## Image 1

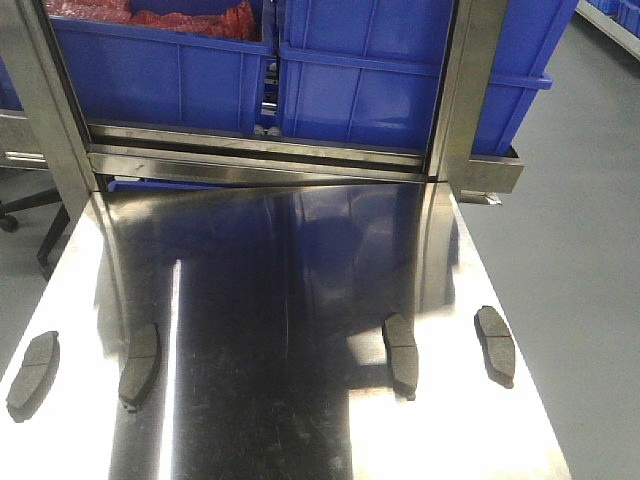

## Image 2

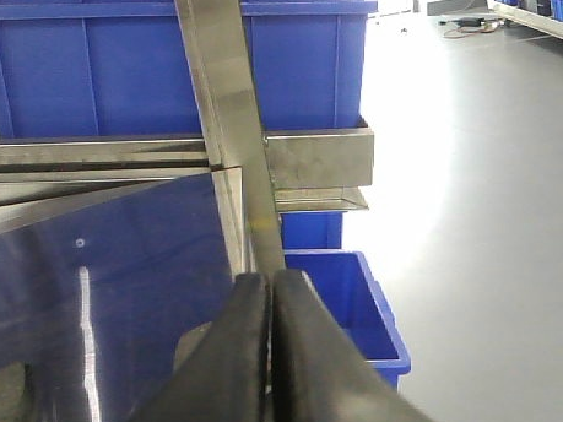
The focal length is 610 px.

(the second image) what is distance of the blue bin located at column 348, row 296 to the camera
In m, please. Around 1.294 m.
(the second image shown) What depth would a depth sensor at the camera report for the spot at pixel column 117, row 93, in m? Around 0.703 m.
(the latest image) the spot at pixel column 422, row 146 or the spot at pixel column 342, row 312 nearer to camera The spot at pixel column 342, row 312.
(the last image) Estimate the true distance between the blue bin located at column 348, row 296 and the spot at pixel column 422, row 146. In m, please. Around 1.511 m.
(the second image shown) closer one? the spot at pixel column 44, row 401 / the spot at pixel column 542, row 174 The spot at pixel column 44, row 401.
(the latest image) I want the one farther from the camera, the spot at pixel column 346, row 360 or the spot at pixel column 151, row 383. The spot at pixel column 151, row 383.
